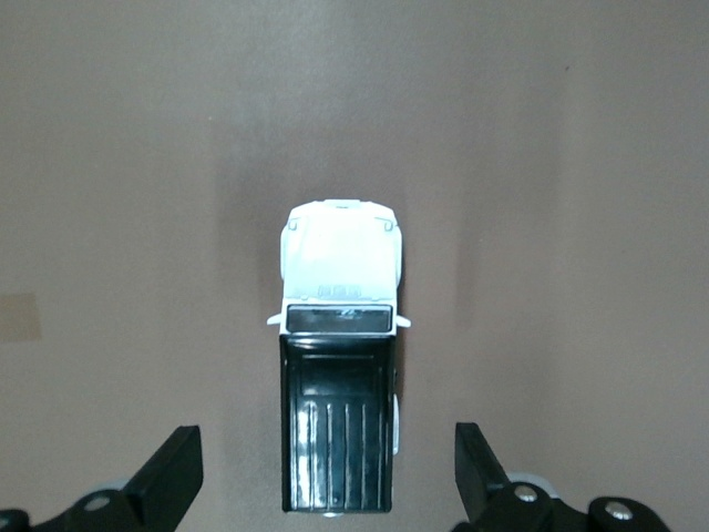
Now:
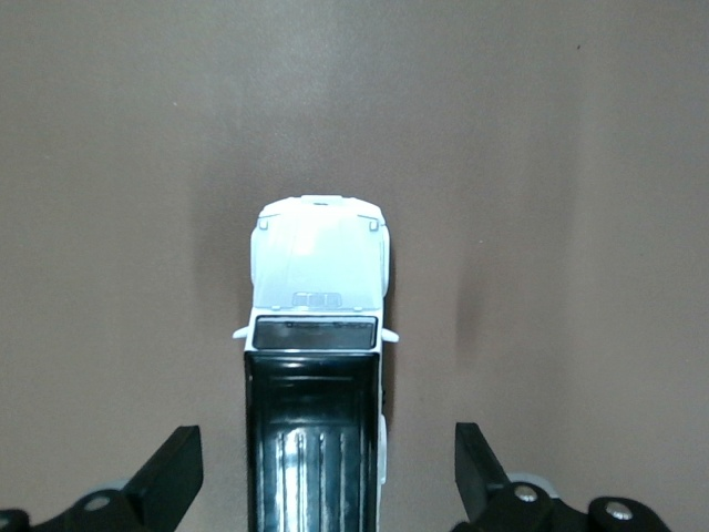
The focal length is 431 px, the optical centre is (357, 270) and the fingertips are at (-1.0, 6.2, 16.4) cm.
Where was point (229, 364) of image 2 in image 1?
[256, 350]
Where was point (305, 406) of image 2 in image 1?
[332, 381]
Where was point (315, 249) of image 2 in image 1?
[337, 247]
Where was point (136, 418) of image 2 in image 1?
[173, 398]
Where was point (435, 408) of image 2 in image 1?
[440, 389]
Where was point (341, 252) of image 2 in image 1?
[360, 249]
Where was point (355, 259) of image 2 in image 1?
[372, 256]
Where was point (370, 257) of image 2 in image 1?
[385, 254]
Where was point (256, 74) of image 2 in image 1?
[282, 92]
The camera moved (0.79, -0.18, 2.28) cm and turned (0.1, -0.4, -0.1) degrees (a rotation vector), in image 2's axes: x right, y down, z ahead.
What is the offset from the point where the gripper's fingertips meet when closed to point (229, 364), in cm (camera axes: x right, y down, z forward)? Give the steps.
Same point in image 1: (256, 350)
Lens distortion: small
With the camera's turn undone = (256, 350) rotated by (-0.1, 0.4, 0.1) degrees = (259, 350)
Parallax in x = 259 − 229 = 30 px
Pixels from centre = 259 − 357 = -98 px
Depth = (focal length × move right − pixels from centre × move ahead) ÷ parallax = (431 × 0.79 − (-98) × 2.28) ÷ 30 = (340.49 − (-223.44)) ÷ 30 = 563.93 ÷ 30 = 18.8 cm
Right of the camera = (x − centre x) × depth ÷ focal length = (229 − 357) × 18.8 ÷ 431 = -5.6 cm
Down from the camera = (y − centre y) × depth ÷ focal length = (364 − 270) × 18.8 ÷ 431 = 4.1 cm
From the fingertips = (right, down, depth) − fingertips = (-5.6, 4.1, 18.8) − (-1.0, 6.2, 16.4) = (-4.6, -2.1, 2.4) cm
Would closing now pinch that exact spot? no
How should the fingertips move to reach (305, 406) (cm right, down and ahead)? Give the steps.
Same point in image 1: (332, 381)
Lens distortion: small
With the camera's turn undone = (332, 381) rotated by (-0.1, 0.4, 0.1) degrees = (335, 382)
Parallax in x = 335 − 305 = 30 px
Pixels from centre = 335 − 357 = -22 px
Depth = (focal length × move right − pixels from centre × move ahead) ÷ parallax = (431 × 0.79 − (-22) × 2.28) ÷ 30 = (340.49 − (-50.16)) ÷ 30 = 390.65 ÷ 30 = 13.0 cm
Right of the camera = (x − centre x) × depth ÷ focal length = (305 − 357) × 13.0 ÷ 431 = -1.6 cm
Down from the camera = (y − centre y) × depth ÷ focal length = (406 − 270) × 13.0 ÷ 431 = 4.1 cm
From the fingertips = (right, down, depth) − fingertips = (-1.6, 4.1, 13.0) − (-1.0, 6.2, 16.4) = (-0.6, -2.1, -3.4) cm
Would closing now pinch that exact spot? no
